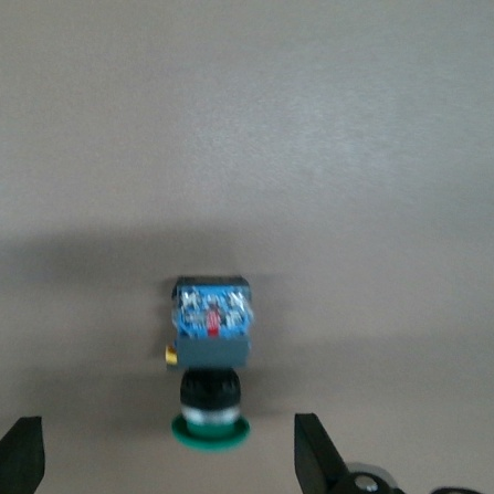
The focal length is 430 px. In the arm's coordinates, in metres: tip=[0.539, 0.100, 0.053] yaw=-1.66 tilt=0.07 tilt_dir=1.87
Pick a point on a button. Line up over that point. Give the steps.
Button: at (212, 355)
Spot straight below the gripper: (177, 388)
Gap right in the image ~ 0.017 m
Gap up in the image ~ 0.018 m
Image right, in the arm's axes = (cos(yaw), sin(yaw)) = (cos(-1.66), sin(-1.66)) = (-0.089, -0.996)
Image up, in the arm's axes = (-sin(yaw), cos(yaw)) = (0.996, -0.089)
Move = gap right * image right + gap up * image up = 0.017 * (-0.089, -0.996) + 0.018 * (0.996, -0.089) = (0.016, -0.019) m
Target = tip + move = (0.539, 0.100) + (0.016, -0.019) = (0.555, 0.081) m
Distance to move = sqrt(0.016**2 + (-0.019)**2) = 0.025 m
Lined up already (within 0.02 m)? 0.025 >= 0.02, so no
